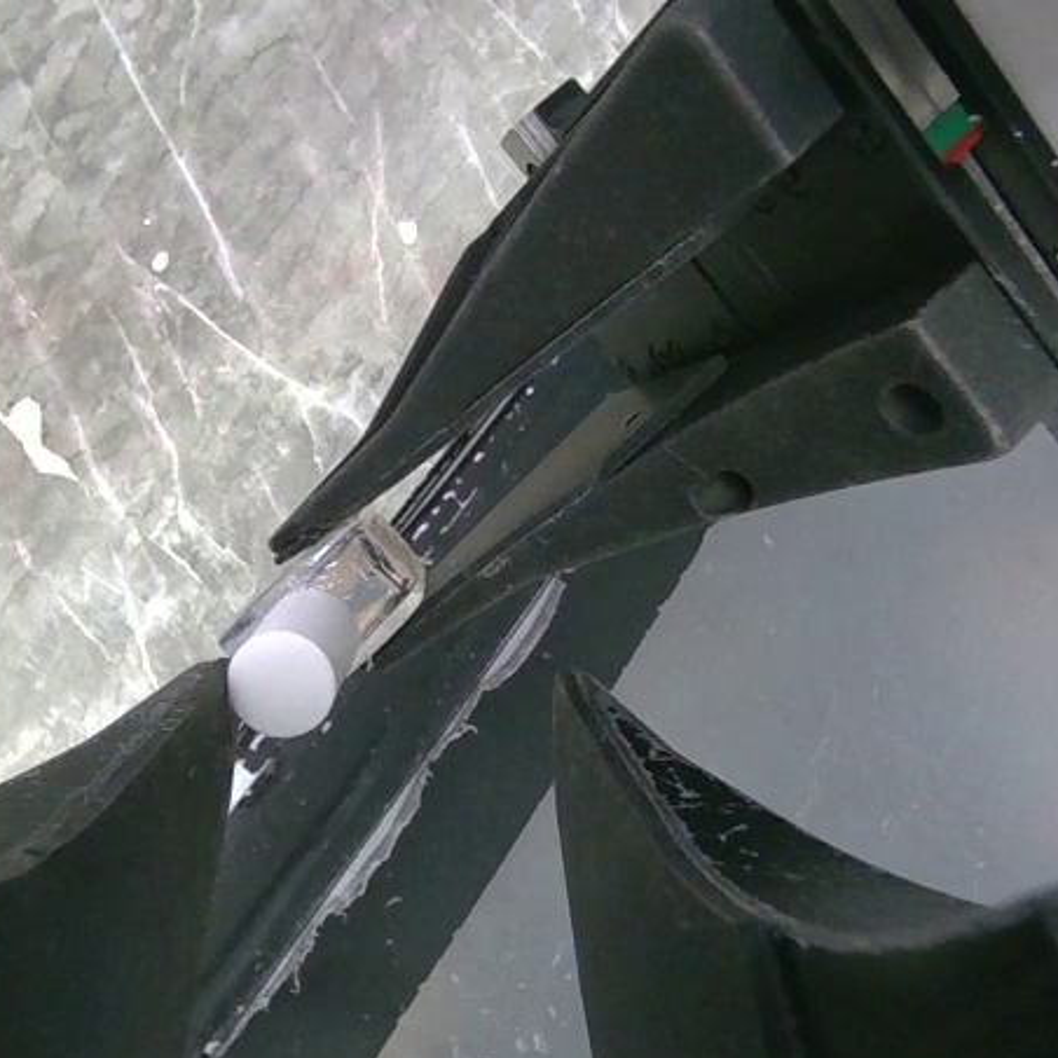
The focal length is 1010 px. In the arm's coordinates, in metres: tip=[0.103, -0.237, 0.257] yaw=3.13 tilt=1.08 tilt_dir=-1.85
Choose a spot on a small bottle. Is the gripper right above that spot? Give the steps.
Small bottle: pixel (340, 598)
Where the gripper would land: (120, 691)
Error right in the picture: about -0.003 m
Error up in the picture: about 0.014 m
Picture right, in the arm's axes = (cos(yaw), sin(yaw)) = (cos(3.13), sin(3.13)) = (-1.000, 0.012)
Picture up, in the arm's axes = (-sin(yaw), cos(yaw)) = (-0.012, -1.000)
Move = error right * picture right + error up * picture up = -0.003 * (-1.000, 0.012) + 0.014 * (-0.012, -1.000) = (0.003, -0.014) m
New position = tip + move = (0.103, -0.237) + (0.003, -0.014) = (0.106, -0.251) m
Distance to move = sqrt(0.003^2 + (-0.014)^2) = 0.014 m
Lined up (within 0.02 m)? 0.014 < 0.02, so yes
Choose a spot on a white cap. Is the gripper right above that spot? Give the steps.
White cap: pixel (298, 654)
Where the gripper would land: (120, 691)
Error right in the picture: about -0.016 m, ignoring height (the point only appears right of the landing spot because of the viewpoint)
Error up in the picture: about 0.005 m
Picture right, in the arm's axes = (cos(yaw), sin(yaw)) = (cos(3.13), sin(3.13)) = (-1.000, 0.012)
Picture up, in the arm's axes = (-sin(yaw), cos(yaw)) = (-0.012, -1.000)
Move = error right * picture right + error up * picture up = -0.016 * (-1.000, 0.012) + 0.005 * (-0.012, -1.000) = (0.016, -0.005) m
New position = tip + move = (0.103, -0.237) + (0.016, -0.005) = (0.119, -0.242) m
Distance to move = sqrt(0.016^2 + (-0.005)^2) = 0.017 m
Lined up (within 0.02 m)? 0.017 < 0.02, so yes
